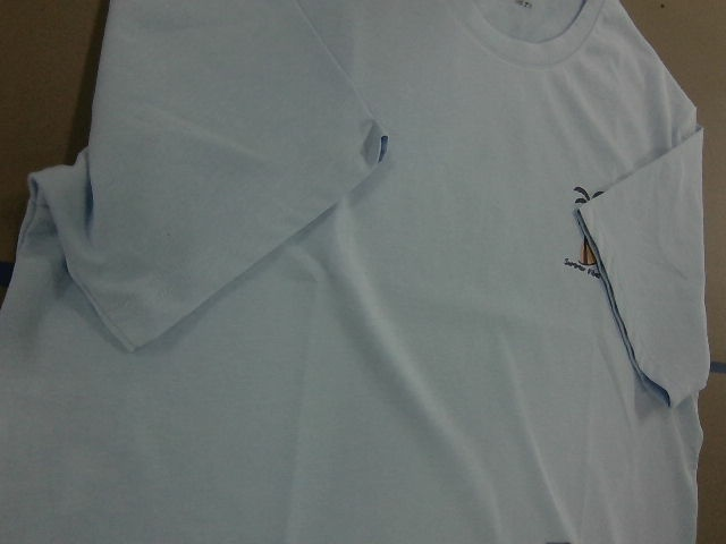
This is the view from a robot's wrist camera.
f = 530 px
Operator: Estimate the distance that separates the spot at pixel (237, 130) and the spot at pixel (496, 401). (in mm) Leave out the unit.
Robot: 229
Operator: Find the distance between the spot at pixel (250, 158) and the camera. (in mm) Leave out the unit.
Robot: 271
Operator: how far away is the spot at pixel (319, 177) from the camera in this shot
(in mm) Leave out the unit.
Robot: 290
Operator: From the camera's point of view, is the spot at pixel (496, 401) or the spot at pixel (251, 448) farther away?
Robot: spot at pixel (496, 401)
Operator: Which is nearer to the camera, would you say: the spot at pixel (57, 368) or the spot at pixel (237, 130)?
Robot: spot at pixel (57, 368)
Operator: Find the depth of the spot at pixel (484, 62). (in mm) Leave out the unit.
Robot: 361
